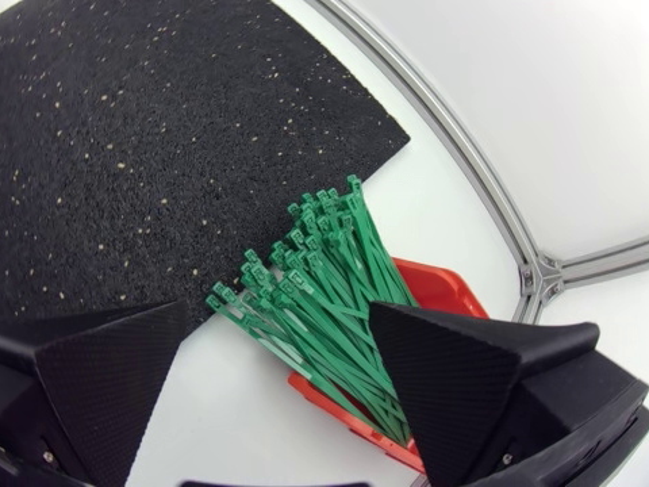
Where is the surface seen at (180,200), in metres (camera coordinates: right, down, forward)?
(-0.132, -0.039, 0.260)

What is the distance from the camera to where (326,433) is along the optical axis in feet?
0.935

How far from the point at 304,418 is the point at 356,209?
0.702ft

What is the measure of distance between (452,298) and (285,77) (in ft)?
1.024

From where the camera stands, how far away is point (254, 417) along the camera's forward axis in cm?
25.7

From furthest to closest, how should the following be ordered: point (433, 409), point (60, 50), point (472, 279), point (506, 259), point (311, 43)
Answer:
1. point (506, 259)
2. point (472, 279)
3. point (311, 43)
4. point (60, 50)
5. point (433, 409)

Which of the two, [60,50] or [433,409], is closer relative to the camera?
[433,409]

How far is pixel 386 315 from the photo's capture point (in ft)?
0.316

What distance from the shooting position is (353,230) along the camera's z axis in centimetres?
23.6

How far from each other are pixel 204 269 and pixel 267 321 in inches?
3.33

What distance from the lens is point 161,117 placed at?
0.871 feet

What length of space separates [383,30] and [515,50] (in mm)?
228

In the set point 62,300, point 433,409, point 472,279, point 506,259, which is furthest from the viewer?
point 506,259

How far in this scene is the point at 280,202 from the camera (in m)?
0.304

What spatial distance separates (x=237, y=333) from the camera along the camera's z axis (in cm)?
26.7

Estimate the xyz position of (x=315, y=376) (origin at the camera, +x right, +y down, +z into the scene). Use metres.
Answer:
(-0.004, 0.104, 0.224)

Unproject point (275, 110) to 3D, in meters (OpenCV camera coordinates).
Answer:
(-0.053, -0.152, 0.325)

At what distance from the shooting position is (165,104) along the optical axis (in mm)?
270

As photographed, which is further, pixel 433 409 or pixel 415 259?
pixel 415 259

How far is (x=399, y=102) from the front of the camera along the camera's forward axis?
44.1 cm

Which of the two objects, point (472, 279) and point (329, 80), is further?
point (472, 279)

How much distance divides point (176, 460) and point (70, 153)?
318 millimetres

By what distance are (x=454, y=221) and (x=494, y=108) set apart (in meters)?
0.195
